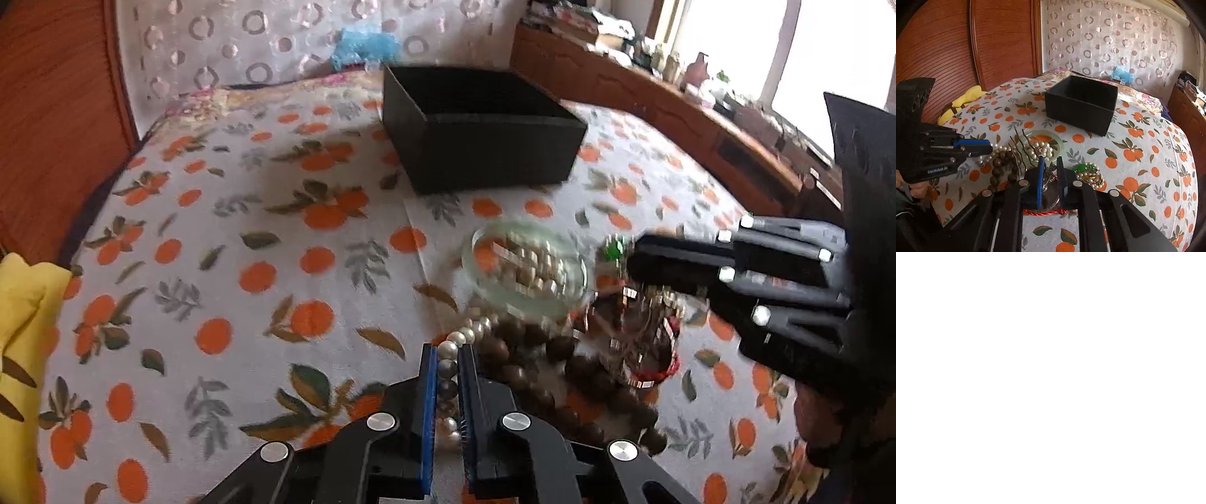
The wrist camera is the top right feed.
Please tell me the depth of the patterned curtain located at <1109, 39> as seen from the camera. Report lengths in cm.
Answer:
126.7 centimetres
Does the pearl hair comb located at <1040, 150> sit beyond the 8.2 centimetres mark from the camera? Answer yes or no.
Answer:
yes
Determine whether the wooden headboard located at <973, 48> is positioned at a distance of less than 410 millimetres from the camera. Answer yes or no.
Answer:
no
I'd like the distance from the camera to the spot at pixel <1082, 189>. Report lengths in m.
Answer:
0.071 metres
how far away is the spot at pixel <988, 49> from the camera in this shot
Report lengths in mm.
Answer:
669 millimetres
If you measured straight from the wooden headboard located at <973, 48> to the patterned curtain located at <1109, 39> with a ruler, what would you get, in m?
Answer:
1.823 metres
